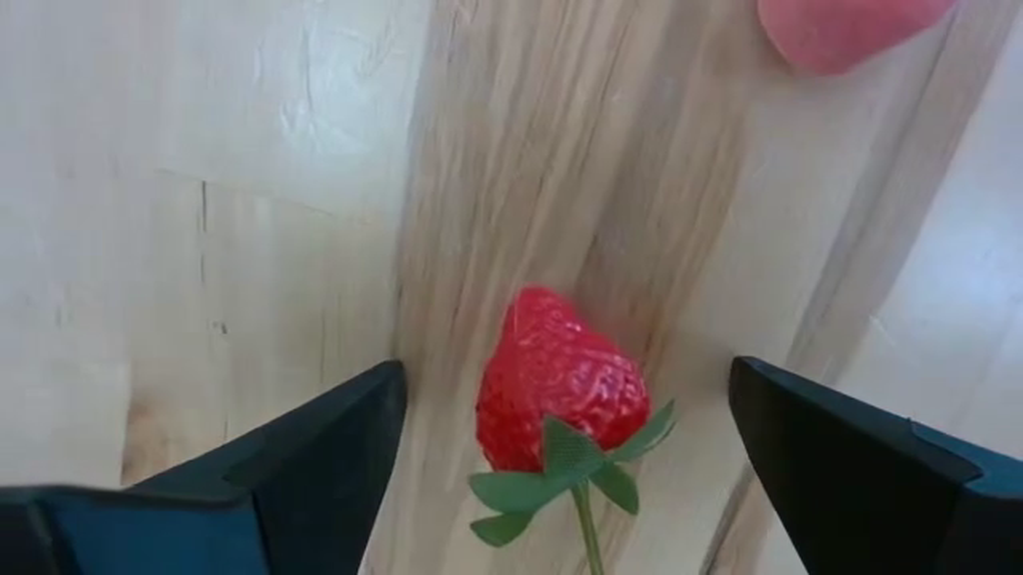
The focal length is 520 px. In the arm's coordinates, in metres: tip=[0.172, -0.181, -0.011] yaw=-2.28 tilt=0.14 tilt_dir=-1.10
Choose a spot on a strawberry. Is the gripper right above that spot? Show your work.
Strawberry: at (560, 392)
Spot straight below the gripper: (564, 383)
Gap right in the image ≈ -0.004 m
Gap up in the image ≈ 0.008 m
Image right, in the arm's axes = (cos(yaw), sin(yaw)) = (cos(-2.28), sin(-2.28)) = (-0.651, -0.759)
Image up, in the arm's axes = (-sin(yaw), cos(yaw)) = (0.759, -0.651)
Move = gap right × image right + gap up × image up = -0.004 × (-0.651, -0.759) + 0.008 × (0.759, -0.651) = (0.009, -0.002) m
New position = tip + move = (0.172, -0.181) + (0.009, -0.002) = (0.181, -0.183) m
Length of the move = √(0.009² + (-0.002)²) = 0.009 m
Lined up (within 0.02 m)? 0.009 < 0.02, so yes
